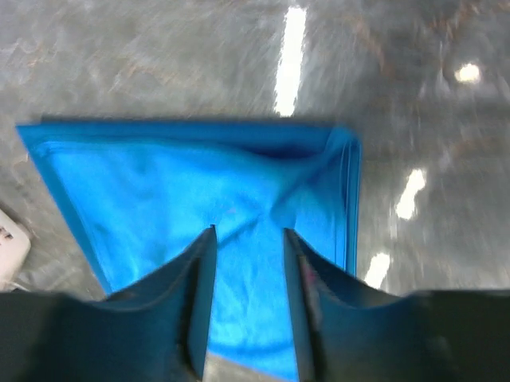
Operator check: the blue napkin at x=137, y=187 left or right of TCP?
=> Left
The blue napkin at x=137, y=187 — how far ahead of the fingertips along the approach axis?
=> 70 mm
